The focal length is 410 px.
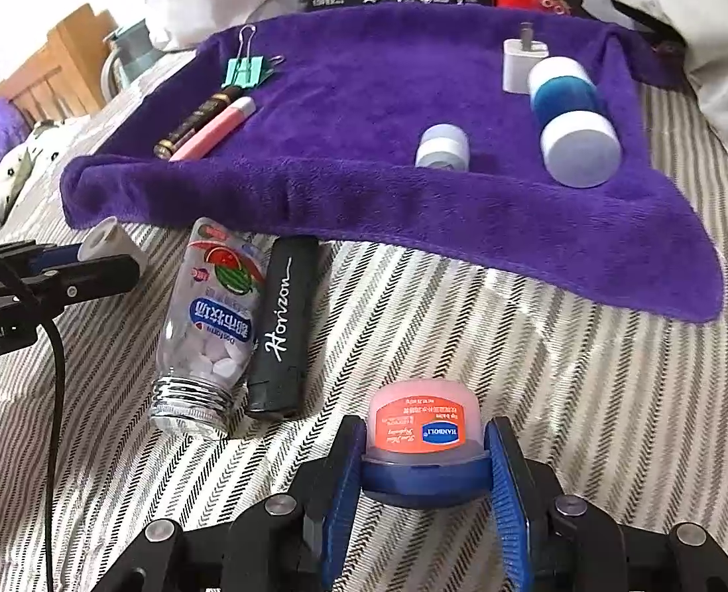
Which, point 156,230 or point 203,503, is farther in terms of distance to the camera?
point 156,230

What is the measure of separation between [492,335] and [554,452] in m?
0.048

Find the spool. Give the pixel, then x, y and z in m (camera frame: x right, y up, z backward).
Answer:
(105, 241), at (-0.130, 0.029, -0.173)

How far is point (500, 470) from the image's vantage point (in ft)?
0.295

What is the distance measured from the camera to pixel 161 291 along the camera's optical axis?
0.633 ft

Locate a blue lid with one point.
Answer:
(427, 482)

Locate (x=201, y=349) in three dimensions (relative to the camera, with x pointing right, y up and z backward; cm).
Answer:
(-5.7, -1.7, -13.3)

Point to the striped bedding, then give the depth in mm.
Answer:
[683,437], 103 mm

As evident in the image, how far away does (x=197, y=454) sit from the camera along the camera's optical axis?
14.1cm

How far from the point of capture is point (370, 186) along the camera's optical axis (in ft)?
0.497

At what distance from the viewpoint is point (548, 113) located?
0.161m

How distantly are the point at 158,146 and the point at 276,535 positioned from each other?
27.5 centimetres

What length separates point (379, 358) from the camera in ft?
0.481

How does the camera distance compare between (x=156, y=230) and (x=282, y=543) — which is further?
(x=156, y=230)

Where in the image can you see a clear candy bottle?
[211,323]

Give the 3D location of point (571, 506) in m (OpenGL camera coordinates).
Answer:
(0.041, -0.043, -0.067)

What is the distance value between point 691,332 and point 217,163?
0.711 feet

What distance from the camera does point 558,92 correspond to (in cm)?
16.0

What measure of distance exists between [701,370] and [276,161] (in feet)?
0.620

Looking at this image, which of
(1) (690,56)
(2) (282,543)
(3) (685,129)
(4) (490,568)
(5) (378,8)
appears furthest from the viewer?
(5) (378,8)

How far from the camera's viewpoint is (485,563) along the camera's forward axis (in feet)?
0.330

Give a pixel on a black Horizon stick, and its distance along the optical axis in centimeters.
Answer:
[282, 330], 15.0 centimeters
